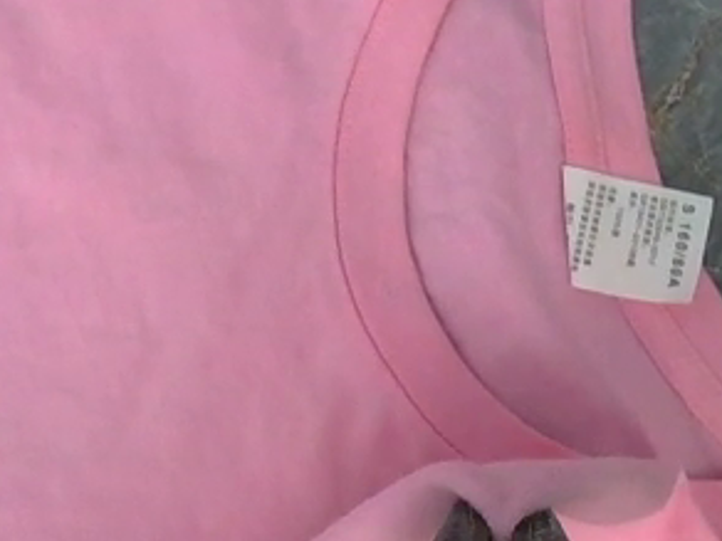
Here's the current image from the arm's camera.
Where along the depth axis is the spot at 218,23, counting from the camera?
28.0 centimetres.

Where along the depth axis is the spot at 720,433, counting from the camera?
24.0 centimetres.

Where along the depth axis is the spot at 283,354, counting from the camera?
26.6 centimetres.

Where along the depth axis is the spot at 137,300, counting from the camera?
27.5 centimetres.

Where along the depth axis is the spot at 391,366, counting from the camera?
25.9 centimetres.

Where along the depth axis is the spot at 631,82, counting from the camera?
25.8 centimetres.

